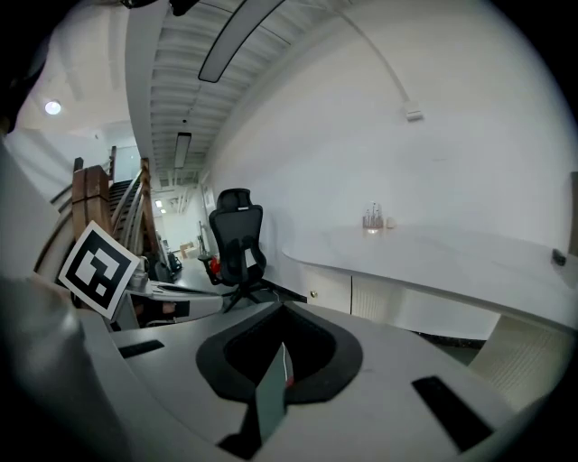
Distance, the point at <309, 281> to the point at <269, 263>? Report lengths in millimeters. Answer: ~1082mm
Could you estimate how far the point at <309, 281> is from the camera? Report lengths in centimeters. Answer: It's about 50.8cm away.
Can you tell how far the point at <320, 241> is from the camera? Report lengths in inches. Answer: Roughly 22.9in.
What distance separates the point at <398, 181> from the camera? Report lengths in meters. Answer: Its depth is about 0.566m.
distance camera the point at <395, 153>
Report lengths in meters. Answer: It's 0.542m away.
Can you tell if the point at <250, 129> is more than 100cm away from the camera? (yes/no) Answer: yes
